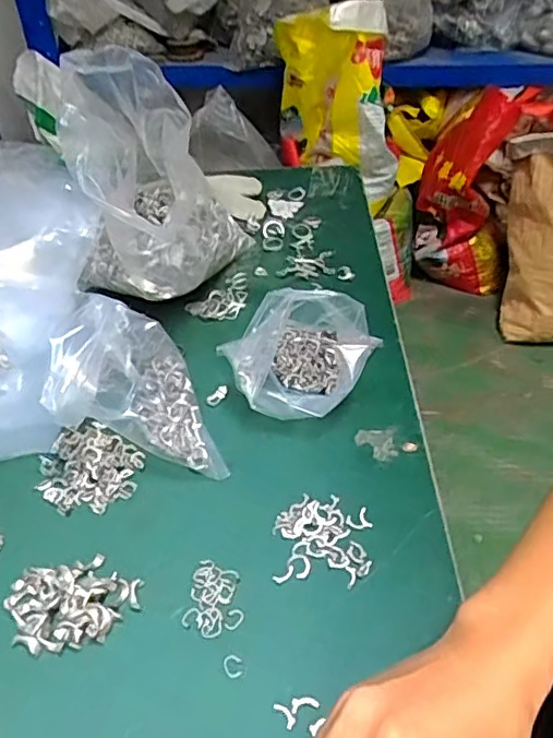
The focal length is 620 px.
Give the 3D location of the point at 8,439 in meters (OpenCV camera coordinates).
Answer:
(-0.208, 0.054, 0.491)

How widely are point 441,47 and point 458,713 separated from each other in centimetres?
199.1

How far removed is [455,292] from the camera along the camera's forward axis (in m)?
1.876

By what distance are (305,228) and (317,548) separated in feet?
1.319

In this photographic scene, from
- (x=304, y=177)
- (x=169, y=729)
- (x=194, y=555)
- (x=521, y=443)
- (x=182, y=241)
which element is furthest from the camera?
(x=521, y=443)

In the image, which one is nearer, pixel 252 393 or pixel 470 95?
pixel 252 393

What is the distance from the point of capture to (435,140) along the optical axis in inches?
74.51

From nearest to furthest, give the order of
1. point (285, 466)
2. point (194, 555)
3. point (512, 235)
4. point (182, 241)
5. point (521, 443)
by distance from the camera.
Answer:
point (194, 555) < point (285, 466) < point (182, 241) < point (521, 443) < point (512, 235)

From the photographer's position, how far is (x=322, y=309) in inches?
18.67

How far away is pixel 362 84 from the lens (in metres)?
1.554

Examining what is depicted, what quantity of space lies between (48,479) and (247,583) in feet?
0.557

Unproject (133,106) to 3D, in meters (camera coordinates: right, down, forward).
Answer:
(-0.112, -0.207, 0.483)

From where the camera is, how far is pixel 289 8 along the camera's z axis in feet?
5.534

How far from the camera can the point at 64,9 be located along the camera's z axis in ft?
5.496

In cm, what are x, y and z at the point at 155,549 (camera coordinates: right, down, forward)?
(-7.9, 11.8, 41.2)

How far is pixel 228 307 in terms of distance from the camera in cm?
59.8

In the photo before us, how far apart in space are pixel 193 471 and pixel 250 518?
0.057 meters

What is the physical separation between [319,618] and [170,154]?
0.368 metres

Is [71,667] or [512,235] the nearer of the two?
[71,667]

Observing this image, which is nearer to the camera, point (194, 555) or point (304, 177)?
point (194, 555)

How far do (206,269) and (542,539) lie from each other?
0.378 m

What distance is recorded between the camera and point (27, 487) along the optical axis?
0.457 metres

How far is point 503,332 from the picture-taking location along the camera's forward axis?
1.684 m
